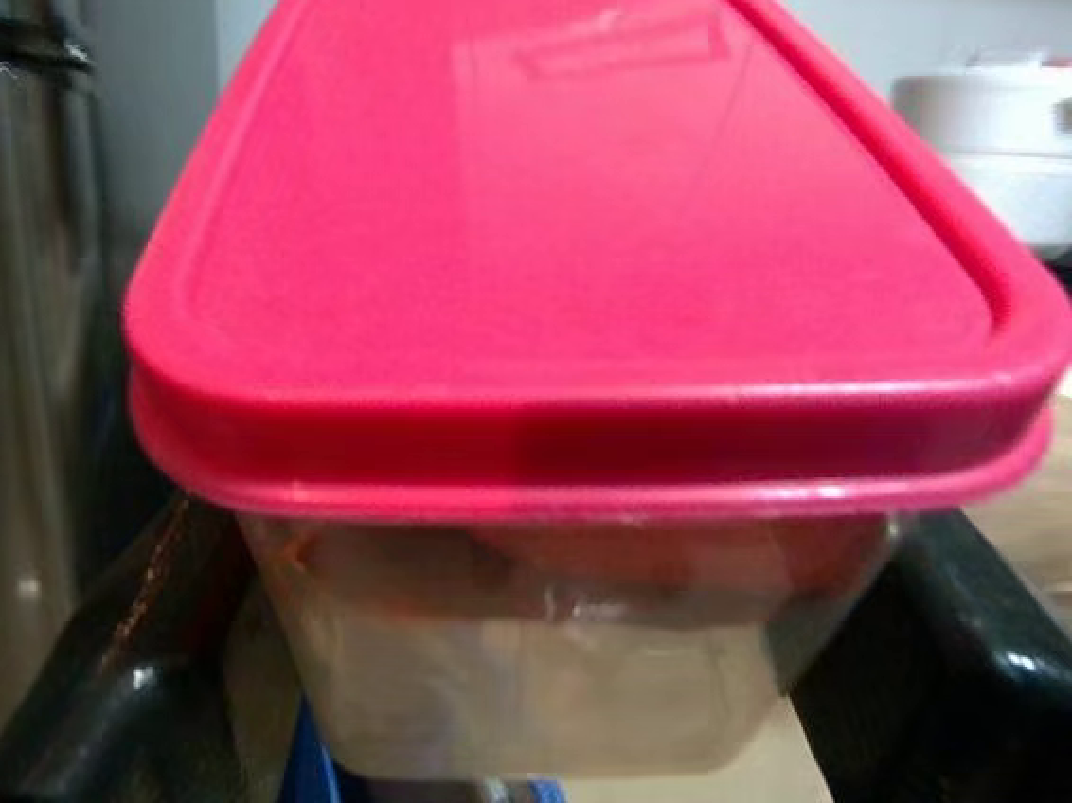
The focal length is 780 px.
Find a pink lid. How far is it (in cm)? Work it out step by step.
Location: (544, 235)
Edges: (154, 235), (1008, 235)
Apparent span = 1008 - 154 = 854 px
Actual span: about 6.2 cm
Depth = focal length * actual span / apparent span = 780 * 6.2 / 854 = 5.7 cm
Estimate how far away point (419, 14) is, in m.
0.086
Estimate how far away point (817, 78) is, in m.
0.072
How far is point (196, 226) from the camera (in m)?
0.057
